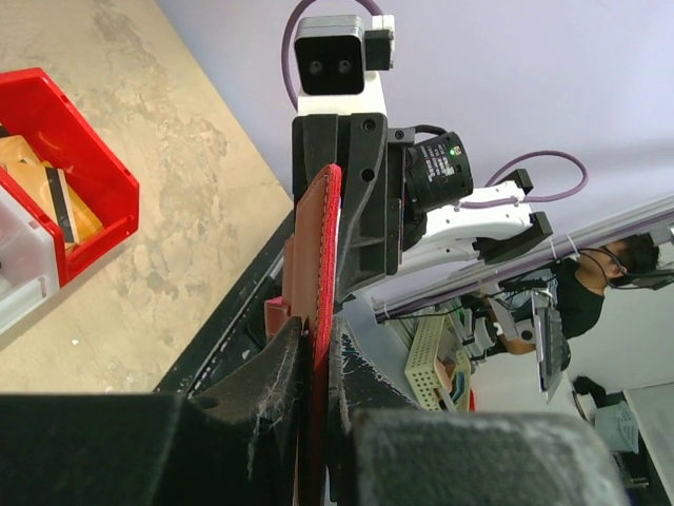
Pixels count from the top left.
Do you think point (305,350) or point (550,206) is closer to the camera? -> point (305,350)
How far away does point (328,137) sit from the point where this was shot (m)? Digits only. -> 0.245
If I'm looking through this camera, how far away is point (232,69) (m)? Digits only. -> 0.795
